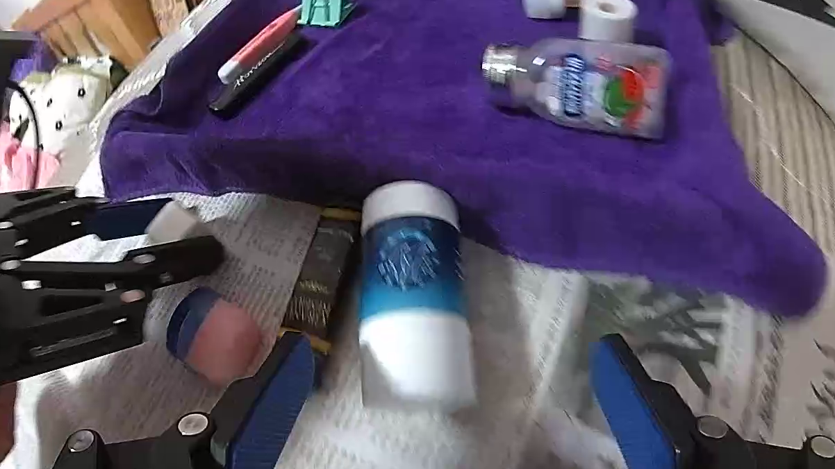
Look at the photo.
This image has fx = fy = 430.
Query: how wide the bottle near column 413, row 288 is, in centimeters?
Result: 3.4 cm
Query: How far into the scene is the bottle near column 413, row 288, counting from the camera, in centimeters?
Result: 12.8 cm
